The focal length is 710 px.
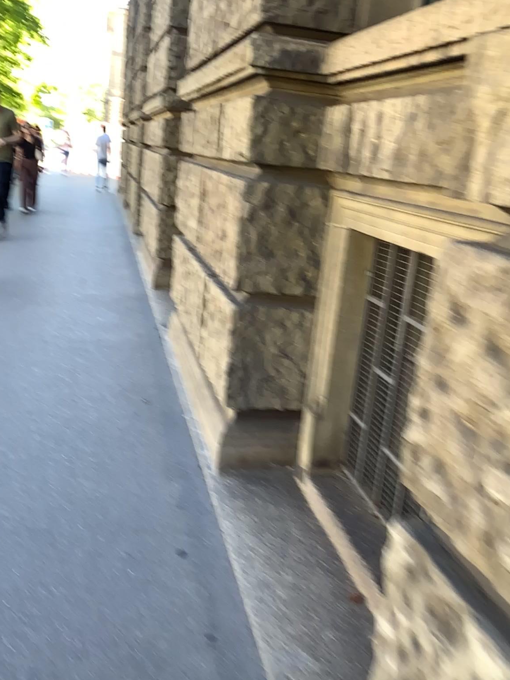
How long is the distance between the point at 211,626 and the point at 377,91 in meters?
1.74

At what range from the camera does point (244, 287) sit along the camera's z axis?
115 inches

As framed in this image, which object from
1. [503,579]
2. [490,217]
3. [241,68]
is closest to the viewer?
[503,579]

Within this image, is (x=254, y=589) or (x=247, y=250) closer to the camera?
(x=254, y=589)

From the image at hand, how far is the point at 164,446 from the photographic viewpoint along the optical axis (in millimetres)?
3323

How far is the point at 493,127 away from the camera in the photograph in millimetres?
1019

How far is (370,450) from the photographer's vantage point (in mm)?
2683

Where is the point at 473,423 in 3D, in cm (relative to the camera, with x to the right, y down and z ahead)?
(32, 12, 104)

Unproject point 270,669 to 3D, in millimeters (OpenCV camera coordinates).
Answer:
(43, 896, 1945)

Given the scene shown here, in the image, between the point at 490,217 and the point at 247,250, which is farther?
the point at 247,250

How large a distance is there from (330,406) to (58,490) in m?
1.16

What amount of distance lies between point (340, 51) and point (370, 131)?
29 centimetres

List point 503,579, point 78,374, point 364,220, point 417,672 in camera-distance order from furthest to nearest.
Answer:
point 78,374
point 364,220
point 417,672
point 503,579

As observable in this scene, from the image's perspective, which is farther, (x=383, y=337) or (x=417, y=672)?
(x=383, y=337)

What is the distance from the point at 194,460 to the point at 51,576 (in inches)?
40.5

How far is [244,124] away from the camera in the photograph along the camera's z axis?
3012 millimetres

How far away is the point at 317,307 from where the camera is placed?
2.91 metres

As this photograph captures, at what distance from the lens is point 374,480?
2.65 meters

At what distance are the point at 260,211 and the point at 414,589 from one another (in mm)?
1863

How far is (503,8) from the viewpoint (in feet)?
4.74

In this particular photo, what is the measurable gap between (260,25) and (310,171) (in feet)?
1.90

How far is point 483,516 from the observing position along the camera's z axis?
1001mm

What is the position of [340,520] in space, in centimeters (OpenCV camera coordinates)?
(31, 66, 261)
